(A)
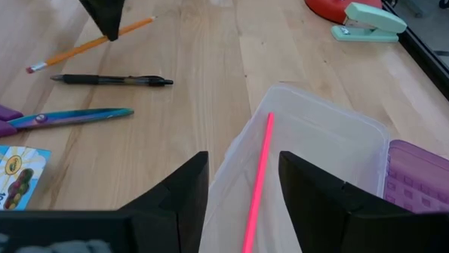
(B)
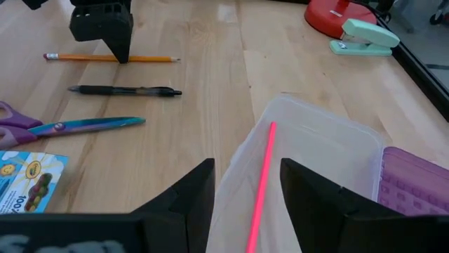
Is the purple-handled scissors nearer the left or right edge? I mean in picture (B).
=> Left.
